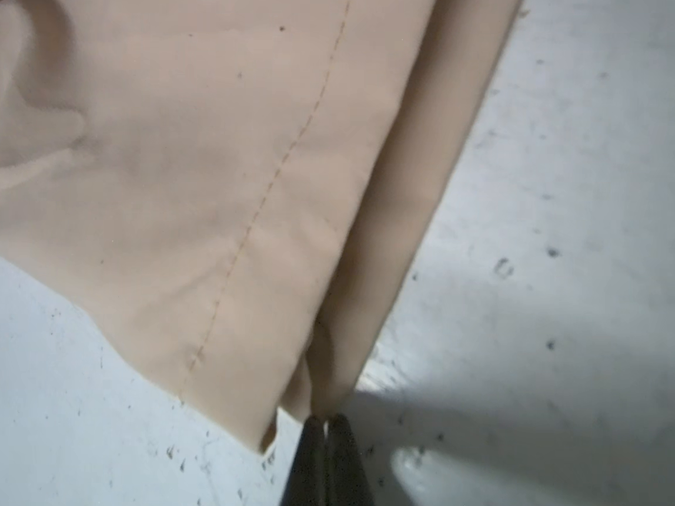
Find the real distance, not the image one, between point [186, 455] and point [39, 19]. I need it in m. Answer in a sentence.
The estimated distance from point [39, 19] to point [186, 455] is 0.176 metres.
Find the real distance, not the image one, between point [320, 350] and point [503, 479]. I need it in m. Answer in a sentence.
The estimated distance from point [503, 479] to point [320, 350] is 0.046 metres.
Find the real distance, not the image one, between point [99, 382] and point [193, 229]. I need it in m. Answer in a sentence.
The estimated distance from point [193, 229] to point [99, 382] is 0.086 metres.
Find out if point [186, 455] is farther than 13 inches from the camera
no
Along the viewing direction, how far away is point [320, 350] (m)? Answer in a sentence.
Relative to the camera, point [320, 350] sits at a depth of 0.104 metres.
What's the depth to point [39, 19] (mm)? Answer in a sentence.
The range from the camera to point [39, 19] is 159 millimetres.
